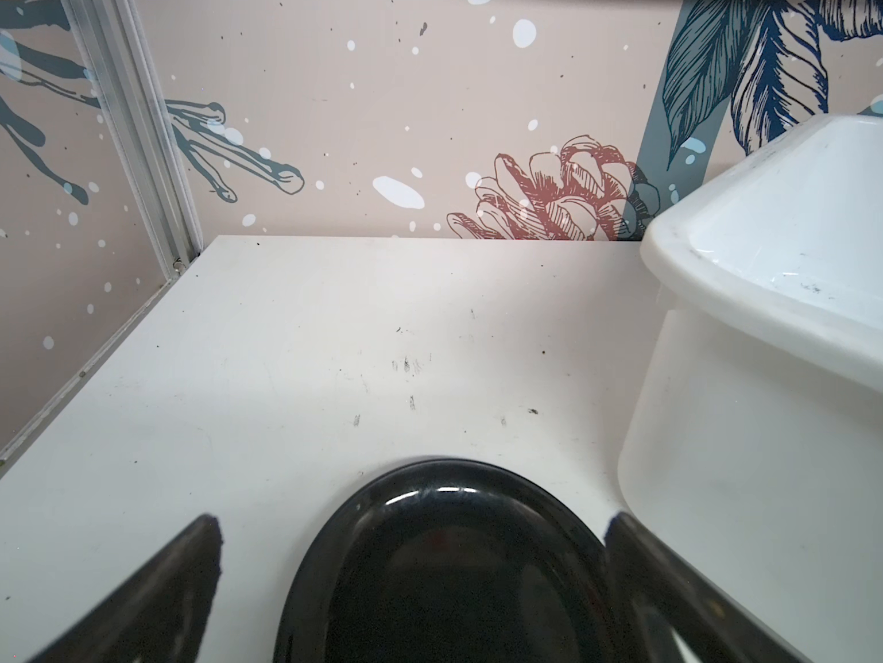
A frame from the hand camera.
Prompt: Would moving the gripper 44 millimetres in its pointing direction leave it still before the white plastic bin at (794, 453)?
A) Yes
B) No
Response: B) No

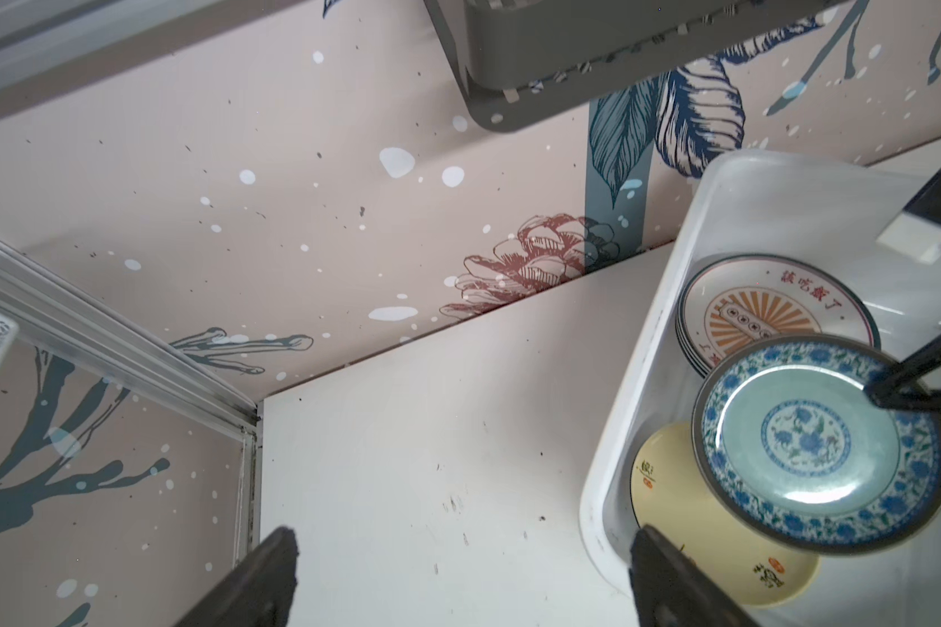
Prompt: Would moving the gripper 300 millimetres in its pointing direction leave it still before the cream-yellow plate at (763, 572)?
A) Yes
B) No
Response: B) No

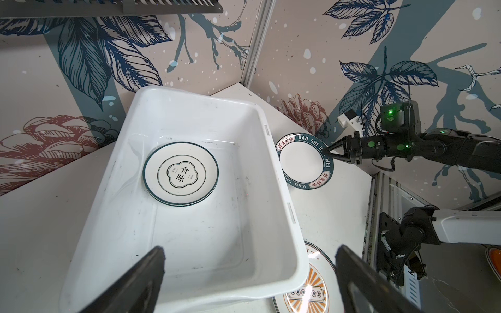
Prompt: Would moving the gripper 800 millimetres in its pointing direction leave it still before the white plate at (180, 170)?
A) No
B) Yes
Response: A) No

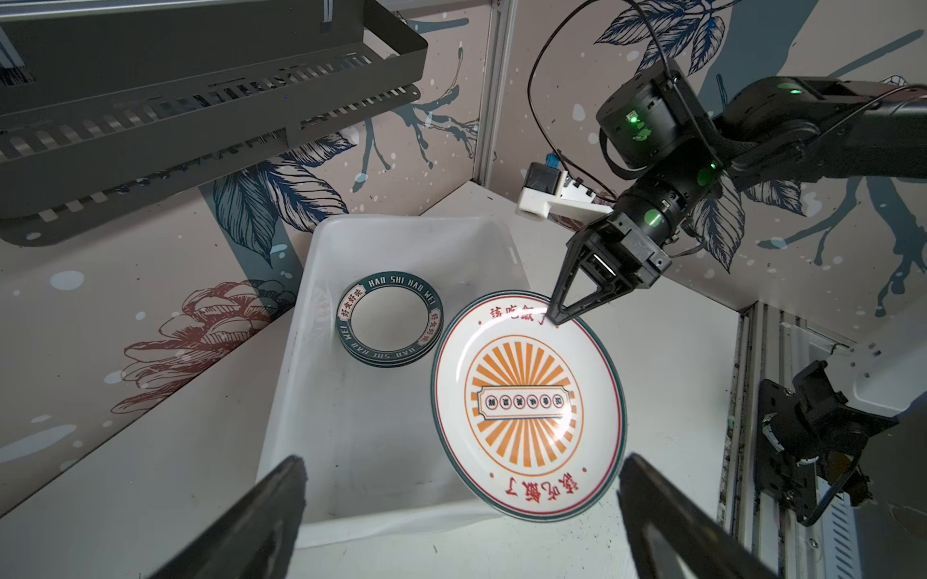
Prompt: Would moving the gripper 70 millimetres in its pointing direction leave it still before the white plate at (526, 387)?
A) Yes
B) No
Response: A) Yes

